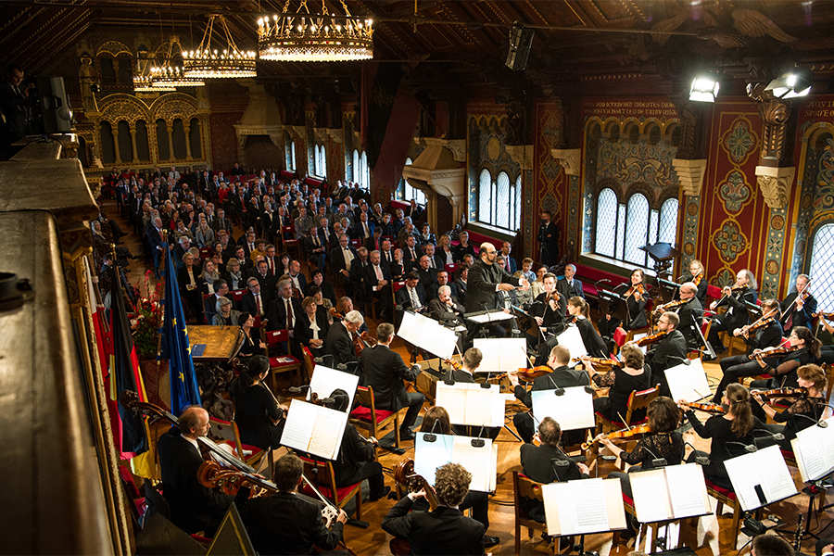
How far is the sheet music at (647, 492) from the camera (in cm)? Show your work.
Opposite edges: (646, 471), (655, 521)
Physical size ~ 31.6 cm
Size in pixels = sqrt((655 - 646)**2 + (521 - 471)**2) = 51 px
Focal length ~ 630 px
Distance from the camera = focal length * physical size / size in pixels = 630 * 31.6 / 51 = 390.4 cm
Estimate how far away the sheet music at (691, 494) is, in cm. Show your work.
Opposite edges: (683, 464), (693, 516)
Physical size ~ 32.9 cm
Size in pixels = sqrt((693 - 683)**2 + (516 - 464)**2) = 53 px
Distance from the camera = focal length * physical size / size in pixels = 630 * 32.9 / 53 = 391.1 cm
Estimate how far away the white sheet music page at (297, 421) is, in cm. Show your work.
Opposite edges: (305, 401), (293, 448)
Physical size ~ 34.6 cm
Size in pixels = sqrt((305 - 293)**2 + (448 - 401)**2) = 49 px
Distance from the camera = focal length * physical size / size in pixels = 630 * 34.6 / 49 = 444.9 cm
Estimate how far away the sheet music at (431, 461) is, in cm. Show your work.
Opposite edges: (433, 434), (433, 485)
Physical size ~ 35.1 cm
Size in pixels = 485 - 434 = 51 px
Distance from the camera = focal length * physical size / size in pixels = 630 * 35.1 / 51 = 433.6 cm
